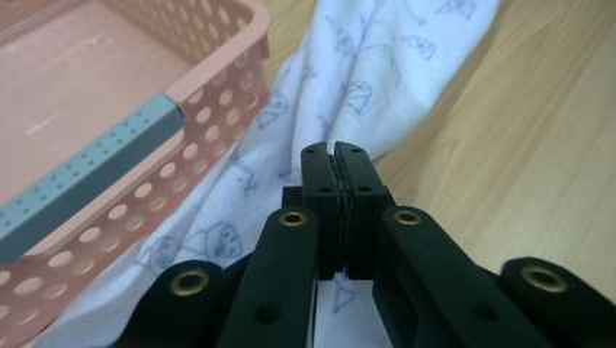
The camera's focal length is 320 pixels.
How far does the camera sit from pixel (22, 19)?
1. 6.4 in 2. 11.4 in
2.
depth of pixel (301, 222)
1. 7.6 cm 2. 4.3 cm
1.
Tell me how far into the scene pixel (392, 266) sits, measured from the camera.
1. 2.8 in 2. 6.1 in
1.
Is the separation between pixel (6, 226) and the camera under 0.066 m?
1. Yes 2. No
2.
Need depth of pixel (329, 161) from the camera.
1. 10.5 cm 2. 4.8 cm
1.
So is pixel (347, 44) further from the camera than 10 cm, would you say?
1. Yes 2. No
1.
